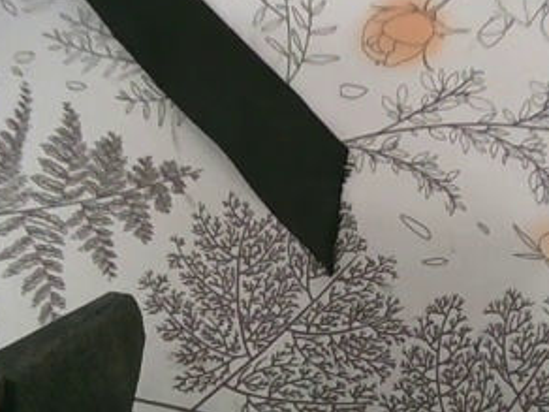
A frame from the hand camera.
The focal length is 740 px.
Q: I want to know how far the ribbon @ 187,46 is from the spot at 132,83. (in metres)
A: My estimate is 0.017 meters.
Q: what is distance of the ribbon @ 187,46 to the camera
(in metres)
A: 0.196 meters.
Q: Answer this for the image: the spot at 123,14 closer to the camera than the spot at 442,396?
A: No.
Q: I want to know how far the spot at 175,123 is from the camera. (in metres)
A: 0.193 meters or so.
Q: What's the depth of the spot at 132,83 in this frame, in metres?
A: It's roughly 0.197 meters from the lens.
